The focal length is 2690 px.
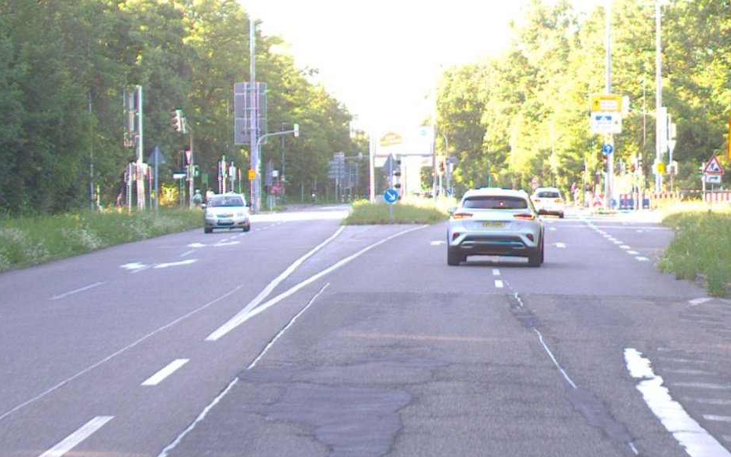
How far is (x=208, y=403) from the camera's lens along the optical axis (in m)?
19.4

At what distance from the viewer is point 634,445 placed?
1650cm

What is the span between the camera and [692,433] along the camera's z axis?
57.0 ft

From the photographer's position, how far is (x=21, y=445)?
16.4 metres

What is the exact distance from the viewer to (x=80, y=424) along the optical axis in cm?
1776

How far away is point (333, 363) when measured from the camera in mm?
23655

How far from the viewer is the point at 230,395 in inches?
805

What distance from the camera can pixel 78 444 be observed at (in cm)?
1642
